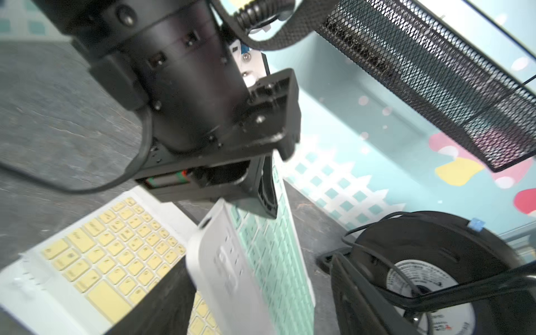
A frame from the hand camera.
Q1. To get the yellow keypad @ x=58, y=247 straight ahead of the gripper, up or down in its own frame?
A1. You'd move down.

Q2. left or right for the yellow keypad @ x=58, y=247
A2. Left for the yellow keypad @ x=58, y=247.

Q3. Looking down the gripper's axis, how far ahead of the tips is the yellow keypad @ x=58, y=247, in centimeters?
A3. I'd say 9.1 centimeters.

